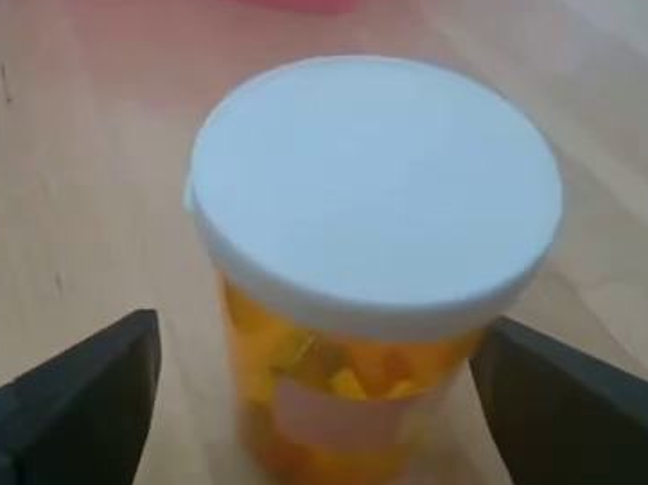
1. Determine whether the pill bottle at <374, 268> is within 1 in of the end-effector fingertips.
No.
